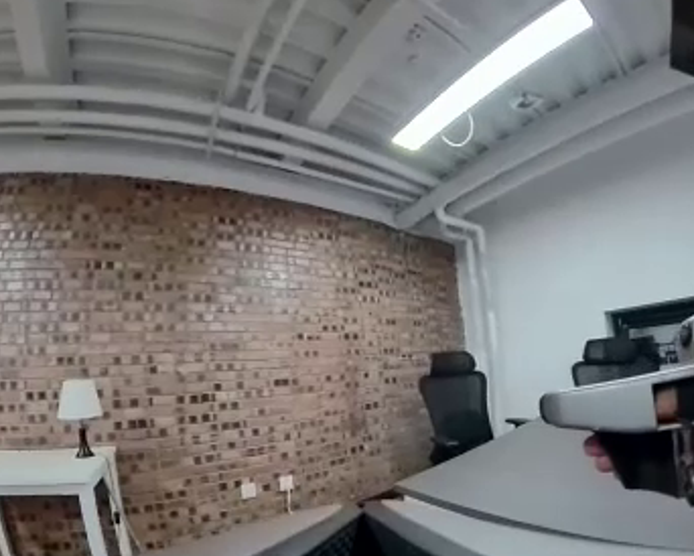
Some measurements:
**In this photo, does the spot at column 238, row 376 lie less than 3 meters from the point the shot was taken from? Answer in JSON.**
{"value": true}

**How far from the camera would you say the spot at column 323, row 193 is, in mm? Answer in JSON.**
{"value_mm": 2380}

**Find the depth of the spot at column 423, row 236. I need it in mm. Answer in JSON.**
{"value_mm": 2910}

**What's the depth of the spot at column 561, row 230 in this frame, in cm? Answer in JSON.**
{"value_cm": 220.3}

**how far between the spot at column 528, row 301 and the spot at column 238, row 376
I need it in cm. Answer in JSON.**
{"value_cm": 229.3}

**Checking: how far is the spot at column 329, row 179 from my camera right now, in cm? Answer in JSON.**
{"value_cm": 220.0}

